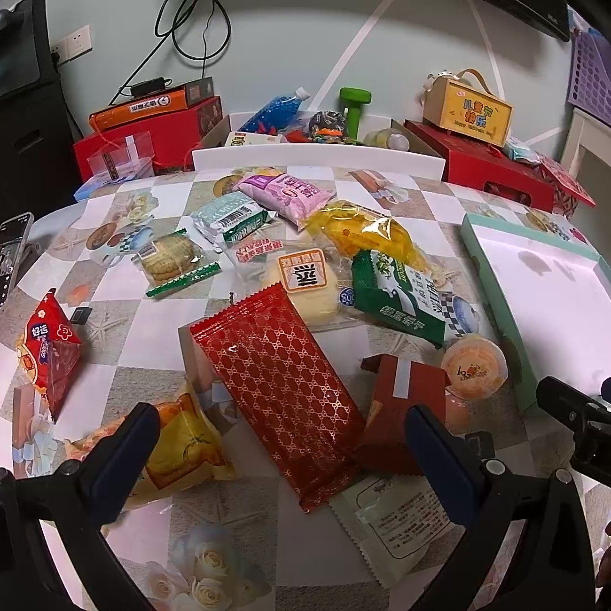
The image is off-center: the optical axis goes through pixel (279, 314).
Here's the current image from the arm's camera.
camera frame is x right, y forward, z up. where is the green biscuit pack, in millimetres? (71, 172, 20)
